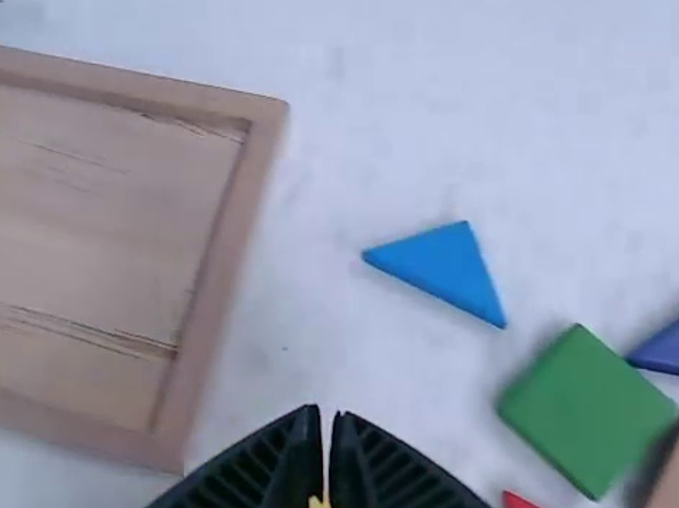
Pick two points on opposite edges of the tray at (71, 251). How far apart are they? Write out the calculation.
Physical size ≈ 12.1 cm
Edge pixels: (8, 429), (113, 68)
Size in the image = √((113 − 8)² + (429 − 68)²) = 376 px
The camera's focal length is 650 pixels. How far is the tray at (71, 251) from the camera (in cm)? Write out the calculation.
Depth = focal length × physical size / size in the image = 650 × 12.1 / 376 = 20.9 cm
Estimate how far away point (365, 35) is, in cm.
22.3
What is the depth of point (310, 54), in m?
0.22
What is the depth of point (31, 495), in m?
0.19
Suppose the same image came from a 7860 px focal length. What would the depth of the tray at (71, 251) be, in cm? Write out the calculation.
Depth = focal length × physical size / size in the image = 7860 × 12.1 / 376 = 252.9 cm
